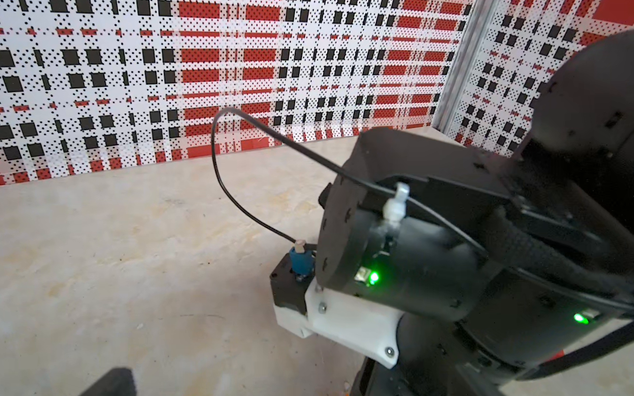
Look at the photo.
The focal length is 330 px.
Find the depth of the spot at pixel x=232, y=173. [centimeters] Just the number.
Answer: 59.2
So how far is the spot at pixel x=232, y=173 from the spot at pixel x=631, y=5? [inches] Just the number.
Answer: 30.8
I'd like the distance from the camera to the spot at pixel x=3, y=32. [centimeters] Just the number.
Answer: 39.8
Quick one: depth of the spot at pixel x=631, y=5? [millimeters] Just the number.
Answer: 649
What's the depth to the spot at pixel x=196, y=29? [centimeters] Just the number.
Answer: 53.4
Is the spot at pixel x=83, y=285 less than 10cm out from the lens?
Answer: nope
